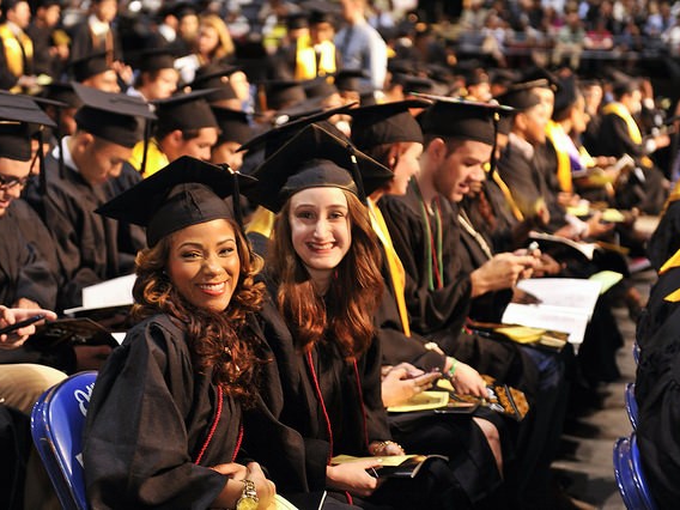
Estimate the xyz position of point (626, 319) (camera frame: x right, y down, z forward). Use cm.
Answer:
(221, 49, 835)

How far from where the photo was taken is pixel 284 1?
717 inches

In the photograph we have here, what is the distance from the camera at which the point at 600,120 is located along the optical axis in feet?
42.9

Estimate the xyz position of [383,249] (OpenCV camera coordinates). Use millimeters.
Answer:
(172, -21, 4260)

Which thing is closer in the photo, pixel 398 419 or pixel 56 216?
pixel 398 419

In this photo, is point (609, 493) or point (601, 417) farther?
point (601, 417)

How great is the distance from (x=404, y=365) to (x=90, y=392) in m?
1.30

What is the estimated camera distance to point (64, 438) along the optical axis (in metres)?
2.57

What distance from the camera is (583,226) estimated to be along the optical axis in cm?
650

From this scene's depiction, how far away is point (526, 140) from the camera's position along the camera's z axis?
782 centimetres

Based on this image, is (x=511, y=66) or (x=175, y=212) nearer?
(x=175, y=212)

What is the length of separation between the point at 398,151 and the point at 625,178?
20.1 ft

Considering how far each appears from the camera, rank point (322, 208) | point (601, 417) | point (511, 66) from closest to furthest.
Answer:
point (322, 208)
point (601, 417)
point (511, 66)

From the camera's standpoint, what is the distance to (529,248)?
5.31 m

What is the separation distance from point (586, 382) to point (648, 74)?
16.2 meters

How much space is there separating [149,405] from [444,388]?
5.76ft

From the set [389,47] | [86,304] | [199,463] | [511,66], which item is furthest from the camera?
[511,66]

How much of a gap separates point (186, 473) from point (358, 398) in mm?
895

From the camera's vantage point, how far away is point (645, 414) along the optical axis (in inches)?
119

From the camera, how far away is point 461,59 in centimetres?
1806

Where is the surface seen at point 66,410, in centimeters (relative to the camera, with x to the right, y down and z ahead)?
(-68, 38, 266)

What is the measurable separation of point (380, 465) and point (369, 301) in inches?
20.2

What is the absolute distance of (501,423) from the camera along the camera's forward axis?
404cm
